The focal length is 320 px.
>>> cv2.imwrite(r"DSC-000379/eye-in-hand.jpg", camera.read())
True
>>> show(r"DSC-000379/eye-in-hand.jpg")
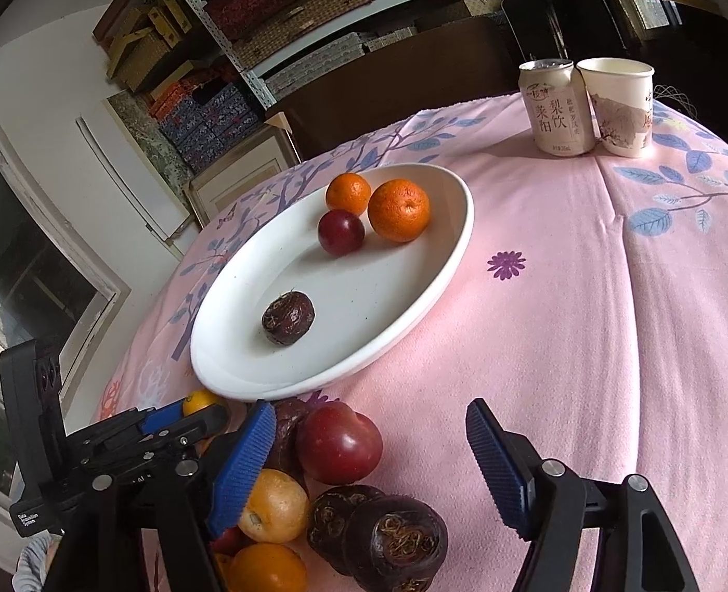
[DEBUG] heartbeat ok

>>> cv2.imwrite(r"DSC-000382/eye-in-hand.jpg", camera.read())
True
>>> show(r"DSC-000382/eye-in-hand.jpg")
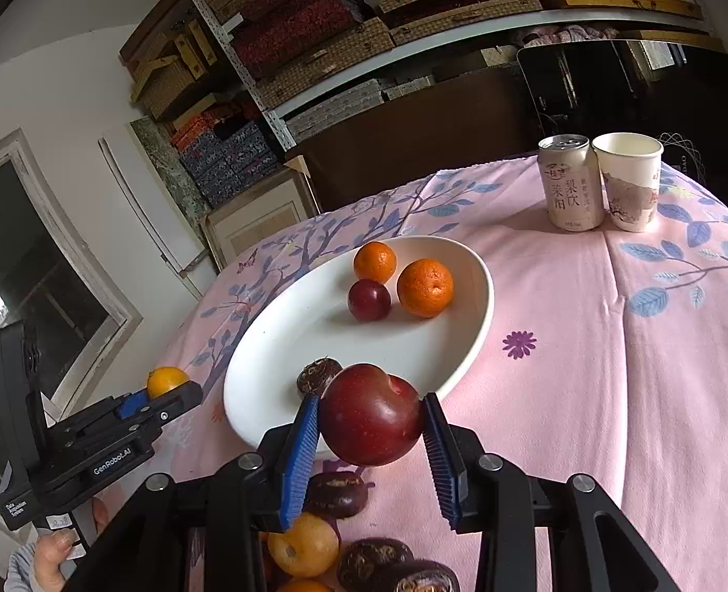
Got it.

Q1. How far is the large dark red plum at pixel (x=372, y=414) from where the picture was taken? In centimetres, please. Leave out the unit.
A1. 10.3

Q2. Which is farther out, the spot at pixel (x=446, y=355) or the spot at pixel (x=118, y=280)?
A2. spot at pixel (x=118, y=280)

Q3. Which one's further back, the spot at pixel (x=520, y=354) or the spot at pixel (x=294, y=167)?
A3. spot at pixel (x=294, y=167)

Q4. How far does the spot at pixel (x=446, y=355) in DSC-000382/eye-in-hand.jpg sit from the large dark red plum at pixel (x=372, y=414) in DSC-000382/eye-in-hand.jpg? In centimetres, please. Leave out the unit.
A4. 13.3

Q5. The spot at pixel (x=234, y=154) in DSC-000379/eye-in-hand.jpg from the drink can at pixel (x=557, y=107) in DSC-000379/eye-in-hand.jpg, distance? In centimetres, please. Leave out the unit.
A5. 126.2

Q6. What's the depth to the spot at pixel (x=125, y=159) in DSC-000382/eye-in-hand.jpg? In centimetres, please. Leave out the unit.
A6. 108.7

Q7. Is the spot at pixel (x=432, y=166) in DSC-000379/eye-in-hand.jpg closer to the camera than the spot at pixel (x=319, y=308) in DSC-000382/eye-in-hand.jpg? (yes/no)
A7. Yes.

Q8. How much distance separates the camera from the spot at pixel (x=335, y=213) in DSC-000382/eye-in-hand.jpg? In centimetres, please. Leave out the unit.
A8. 61.3

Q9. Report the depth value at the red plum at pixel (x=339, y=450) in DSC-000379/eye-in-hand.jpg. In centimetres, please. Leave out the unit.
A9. 12.4

